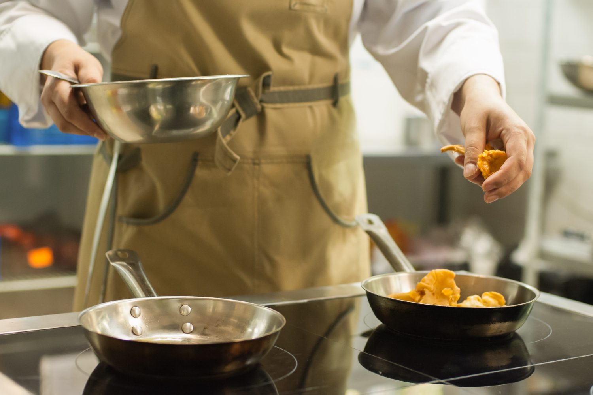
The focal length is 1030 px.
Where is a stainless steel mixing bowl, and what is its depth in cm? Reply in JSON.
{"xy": [161, 107], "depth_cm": 132.9}
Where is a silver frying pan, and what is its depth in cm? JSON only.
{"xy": [176, 330], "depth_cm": 123.9}
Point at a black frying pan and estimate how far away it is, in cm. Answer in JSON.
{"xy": [435, 313], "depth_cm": 125.7}
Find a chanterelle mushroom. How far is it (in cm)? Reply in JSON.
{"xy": [484, 158], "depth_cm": 133.2}
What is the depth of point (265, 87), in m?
1.673
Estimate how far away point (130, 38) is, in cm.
164.7
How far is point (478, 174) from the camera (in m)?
1.341
